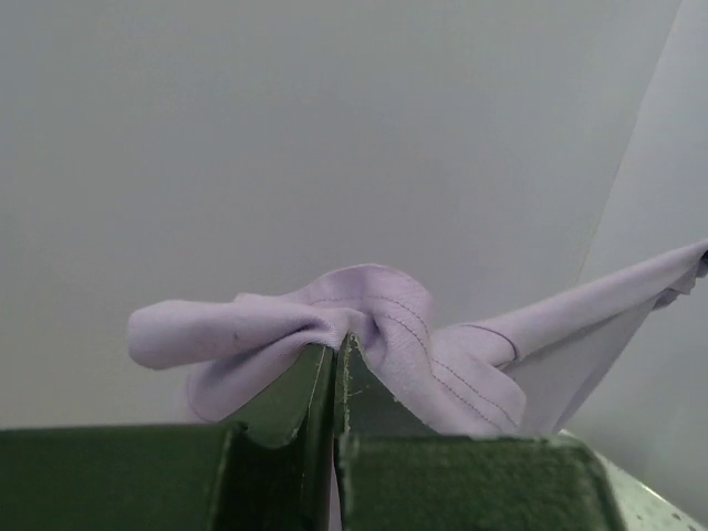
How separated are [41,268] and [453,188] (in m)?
0.43

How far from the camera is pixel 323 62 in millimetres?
393

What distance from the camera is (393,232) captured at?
504mm

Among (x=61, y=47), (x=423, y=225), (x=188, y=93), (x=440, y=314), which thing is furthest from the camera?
(x=440, y=314)

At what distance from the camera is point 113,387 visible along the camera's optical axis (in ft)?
1.13

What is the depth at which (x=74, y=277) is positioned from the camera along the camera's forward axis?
1.077 ft

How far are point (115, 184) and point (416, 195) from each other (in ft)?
1.03

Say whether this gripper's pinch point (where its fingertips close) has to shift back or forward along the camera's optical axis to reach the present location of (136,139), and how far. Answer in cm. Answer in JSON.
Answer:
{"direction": "forward", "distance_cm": 17.8}

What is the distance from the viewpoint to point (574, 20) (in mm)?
581

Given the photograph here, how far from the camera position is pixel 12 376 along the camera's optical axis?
30.3 centimetres

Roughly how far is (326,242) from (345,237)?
0.02 metres

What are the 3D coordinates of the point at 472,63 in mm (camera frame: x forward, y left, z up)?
(497, -130, 238)

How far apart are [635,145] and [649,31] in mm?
182

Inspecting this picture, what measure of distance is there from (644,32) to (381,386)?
0.85 metres

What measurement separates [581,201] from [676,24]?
0.32 metres

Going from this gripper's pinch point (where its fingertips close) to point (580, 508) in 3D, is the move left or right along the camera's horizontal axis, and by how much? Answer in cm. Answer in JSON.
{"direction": "right", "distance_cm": 2.3}

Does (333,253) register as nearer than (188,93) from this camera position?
No

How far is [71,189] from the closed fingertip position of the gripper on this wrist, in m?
0.27

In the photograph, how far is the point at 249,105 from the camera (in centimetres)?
37.0

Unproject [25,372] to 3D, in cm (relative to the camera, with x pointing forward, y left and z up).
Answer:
(30.8, 24.2, -7.4)

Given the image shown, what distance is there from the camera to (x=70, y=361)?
326 mm

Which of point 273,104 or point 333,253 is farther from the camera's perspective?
point 333,253

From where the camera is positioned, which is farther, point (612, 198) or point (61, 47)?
point (612, 198)

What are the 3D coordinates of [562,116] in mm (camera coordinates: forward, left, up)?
(638, -301, 227)

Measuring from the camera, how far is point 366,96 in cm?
43.0

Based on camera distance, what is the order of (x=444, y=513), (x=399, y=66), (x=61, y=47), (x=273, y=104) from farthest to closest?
(x=399, y=66) > (x=273, y=104) > (x=61, y=47) > (x=444, y=513)

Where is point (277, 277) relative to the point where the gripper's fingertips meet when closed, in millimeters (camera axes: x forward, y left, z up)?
(288, 77, 16)
